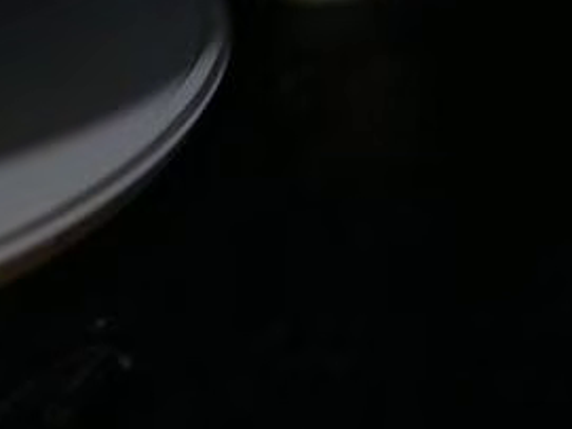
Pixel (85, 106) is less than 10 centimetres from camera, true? no
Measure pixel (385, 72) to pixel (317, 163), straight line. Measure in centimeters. 5.1 centimetres
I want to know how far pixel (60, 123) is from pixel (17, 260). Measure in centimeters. 4.3 centimetres
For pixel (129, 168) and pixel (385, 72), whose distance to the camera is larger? pixel (385, 72)
